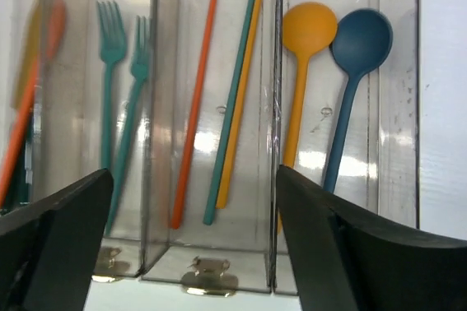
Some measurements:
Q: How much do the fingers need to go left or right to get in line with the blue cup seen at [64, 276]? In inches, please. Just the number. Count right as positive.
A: Blue cup not visible.
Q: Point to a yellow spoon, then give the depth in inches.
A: [303, 56], 9.3 inches
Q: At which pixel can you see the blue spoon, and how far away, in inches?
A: [356, 63], 9.0 inches
